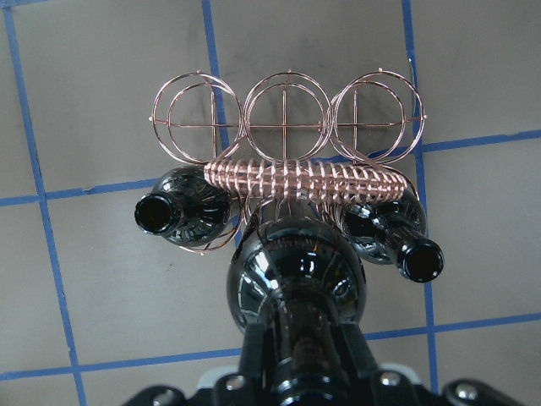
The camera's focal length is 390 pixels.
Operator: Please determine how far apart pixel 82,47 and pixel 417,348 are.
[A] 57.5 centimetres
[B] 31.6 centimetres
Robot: [A] 57.5 centimetres
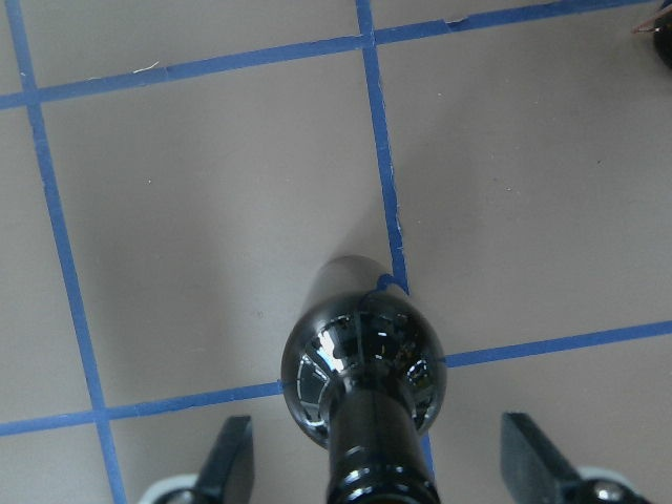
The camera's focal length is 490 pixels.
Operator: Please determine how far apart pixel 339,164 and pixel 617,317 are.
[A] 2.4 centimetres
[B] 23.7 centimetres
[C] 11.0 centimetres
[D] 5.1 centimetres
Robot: [B] 23.7 centimetres
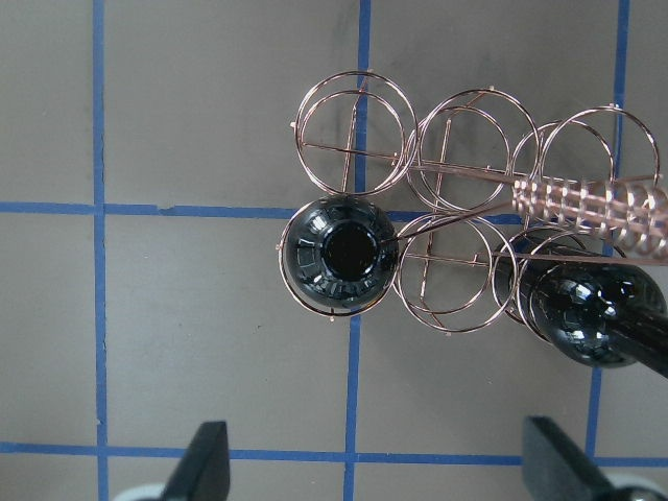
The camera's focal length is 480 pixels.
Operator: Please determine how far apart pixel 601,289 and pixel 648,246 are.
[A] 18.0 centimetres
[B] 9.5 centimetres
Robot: [A] 18.0 centimetres
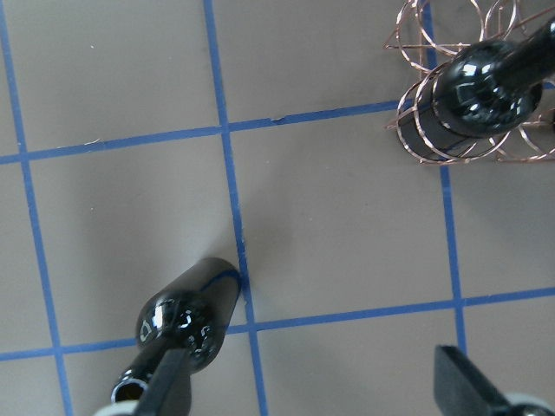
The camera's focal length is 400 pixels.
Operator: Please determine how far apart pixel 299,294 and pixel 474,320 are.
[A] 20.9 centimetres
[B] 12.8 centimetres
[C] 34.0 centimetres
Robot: [A] 20.9 centimetres
